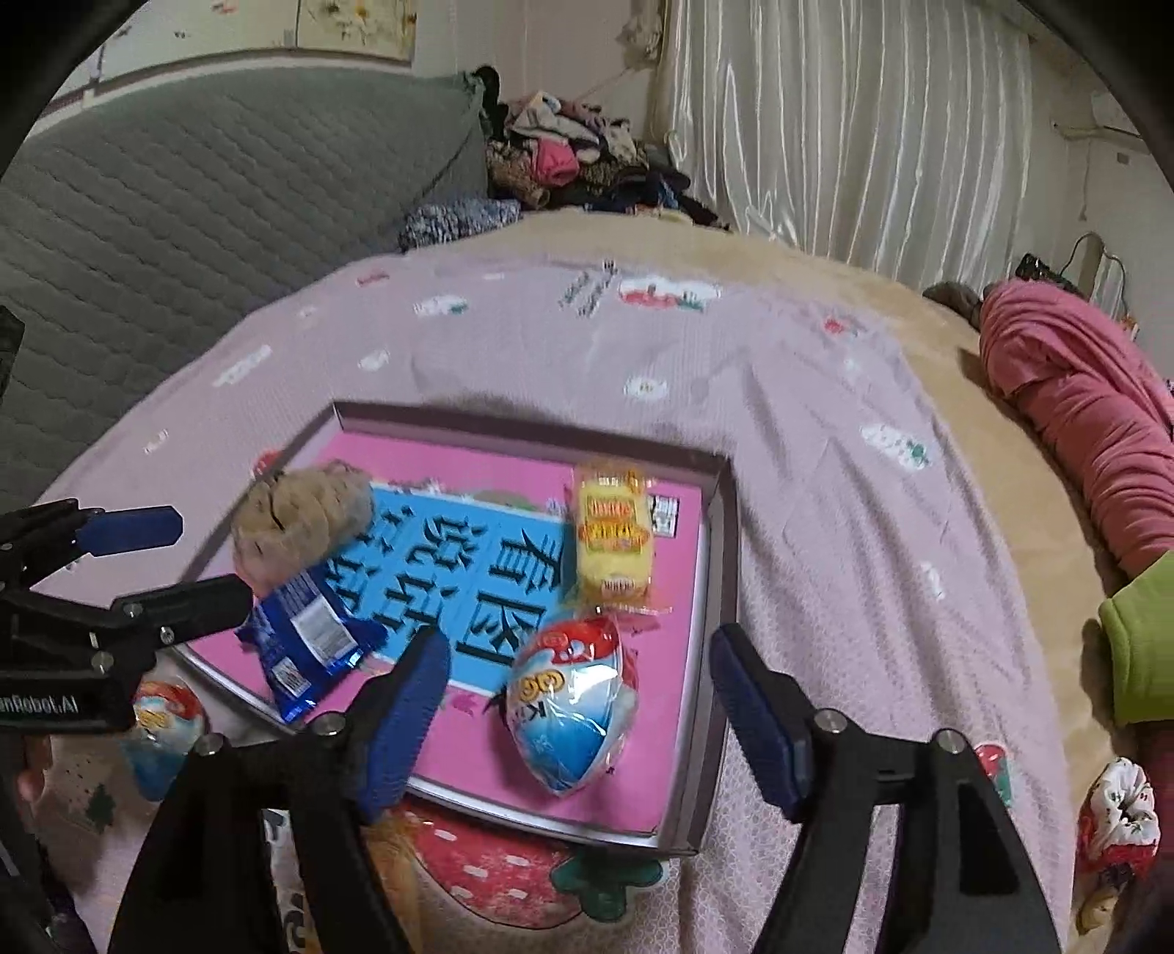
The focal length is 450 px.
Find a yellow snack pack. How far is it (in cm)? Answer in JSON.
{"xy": [613, 547], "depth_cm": 22.6}
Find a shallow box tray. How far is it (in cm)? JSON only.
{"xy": [723, 588], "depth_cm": 22.3}
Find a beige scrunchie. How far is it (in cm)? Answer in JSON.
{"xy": [301, 518], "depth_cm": 22.0}
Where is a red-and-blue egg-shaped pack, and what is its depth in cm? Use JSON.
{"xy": [577, 705], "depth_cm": 14.3}
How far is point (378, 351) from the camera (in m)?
0.422
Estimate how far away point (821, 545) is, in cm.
25.7
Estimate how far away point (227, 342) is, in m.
0.474
